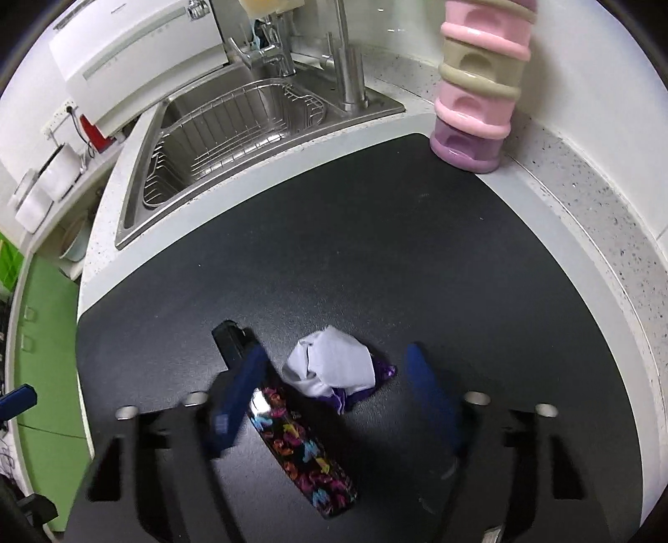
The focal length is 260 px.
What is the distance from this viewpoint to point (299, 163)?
0.231m

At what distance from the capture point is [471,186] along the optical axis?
0.193 m

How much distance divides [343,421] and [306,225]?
14.0 centimetres

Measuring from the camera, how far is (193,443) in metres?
0.052

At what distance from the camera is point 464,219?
7.00 inches

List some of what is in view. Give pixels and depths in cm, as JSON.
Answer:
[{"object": "crumpled white wrapper", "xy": [330, 368], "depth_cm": 11.1}, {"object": "colourful wrapper", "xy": [305, 451], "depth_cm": 10.4}]

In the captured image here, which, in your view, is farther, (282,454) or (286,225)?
(286,225)

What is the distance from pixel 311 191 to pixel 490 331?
0.176 meters

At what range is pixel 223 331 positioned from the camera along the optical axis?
0.463 feet

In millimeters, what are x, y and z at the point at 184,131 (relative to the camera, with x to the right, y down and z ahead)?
(-328, -329, 410)

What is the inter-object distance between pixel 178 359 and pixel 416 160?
264mm

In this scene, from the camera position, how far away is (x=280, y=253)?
0.184m

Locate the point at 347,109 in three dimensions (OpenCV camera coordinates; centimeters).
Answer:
(1.4, -23.0, 28.1)

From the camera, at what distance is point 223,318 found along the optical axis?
0.545 feet

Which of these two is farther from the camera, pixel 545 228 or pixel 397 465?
pixel 545 228

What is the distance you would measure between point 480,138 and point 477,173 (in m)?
0.040

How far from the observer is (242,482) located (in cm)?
11.4
